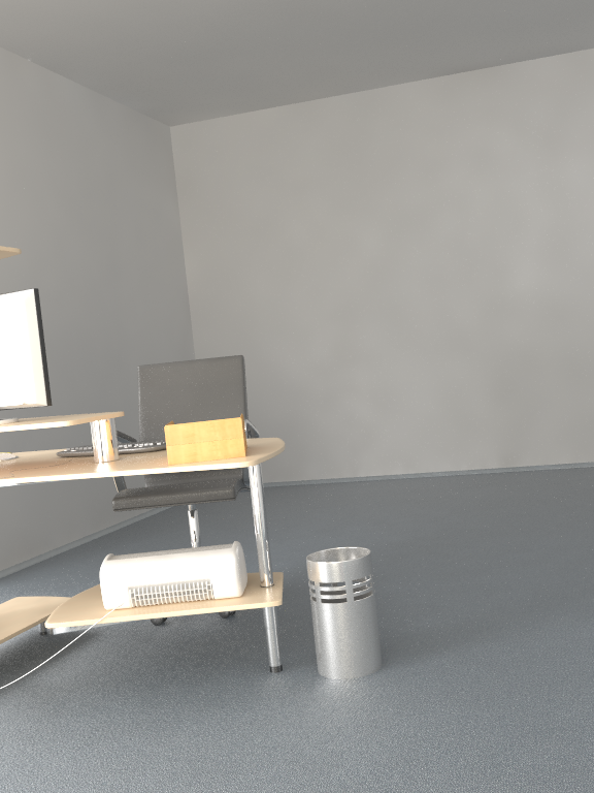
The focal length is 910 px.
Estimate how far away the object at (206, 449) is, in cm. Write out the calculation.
Edges: (167, 456), (246, 447)
Real size ~ 24.5 cm
Size in pixels = sqrt((246 - 167)**2 + (456 - 447)**2) = 80 px
Distance from the camera = focal length * real size / size in pixels = 910 * 24.5 / 80 = 278.7 cm
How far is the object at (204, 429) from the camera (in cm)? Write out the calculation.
Edges: (164, 435), (244, 427)
Real size ~ 24.8 cm
Size in pixels = sqrt((244 - 164)**2 + (435 - 427)**2) = 80 px
Distance from the camera = focal length * real size / size in pixels = 910 * 24.8 / 80 = 282.1 cm
